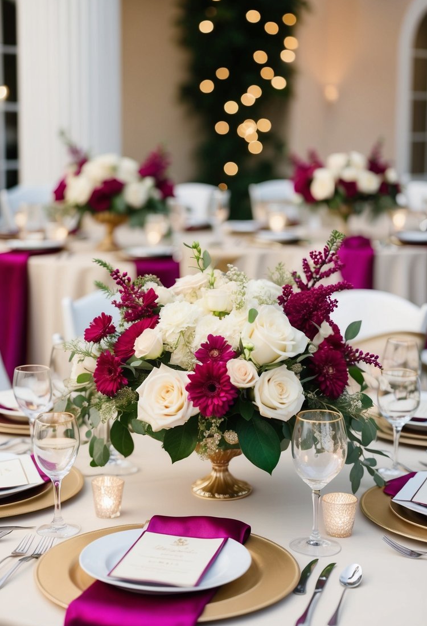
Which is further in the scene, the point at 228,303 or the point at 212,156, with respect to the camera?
the point at 212,156

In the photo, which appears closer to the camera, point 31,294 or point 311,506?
point 311,506

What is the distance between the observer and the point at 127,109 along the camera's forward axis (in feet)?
23.2

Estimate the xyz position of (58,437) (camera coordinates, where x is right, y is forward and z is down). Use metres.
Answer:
(-0.23, 1.30, 0.19)

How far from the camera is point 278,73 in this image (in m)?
7.38

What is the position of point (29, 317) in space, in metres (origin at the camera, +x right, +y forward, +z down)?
(-0.83, 3.89, 0.02)

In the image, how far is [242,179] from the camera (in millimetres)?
7317

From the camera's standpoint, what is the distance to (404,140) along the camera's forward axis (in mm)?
8113

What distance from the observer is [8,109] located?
6.56 m

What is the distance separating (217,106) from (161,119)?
498 mm

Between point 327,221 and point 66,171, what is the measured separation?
6.41 ft

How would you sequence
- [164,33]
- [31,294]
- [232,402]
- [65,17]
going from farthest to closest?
[164,33] → [65,17] → [31,294] → [232,402]

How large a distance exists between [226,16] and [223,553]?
20.9 ft

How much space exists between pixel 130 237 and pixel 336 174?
3.74 ft

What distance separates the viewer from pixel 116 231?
475 centimetres

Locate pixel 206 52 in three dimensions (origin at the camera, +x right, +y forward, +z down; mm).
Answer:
(-59, 7169, -2180)

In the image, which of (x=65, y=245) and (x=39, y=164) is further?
(x=39, y=164)

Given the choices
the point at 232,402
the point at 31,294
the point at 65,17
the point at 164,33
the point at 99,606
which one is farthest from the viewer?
the point at 164,33

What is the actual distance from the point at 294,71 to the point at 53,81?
278 centimetres

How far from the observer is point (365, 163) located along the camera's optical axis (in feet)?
13.8

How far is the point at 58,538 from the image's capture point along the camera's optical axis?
53.2 inches

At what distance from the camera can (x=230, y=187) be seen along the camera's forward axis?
7.37m

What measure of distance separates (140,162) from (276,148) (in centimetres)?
122
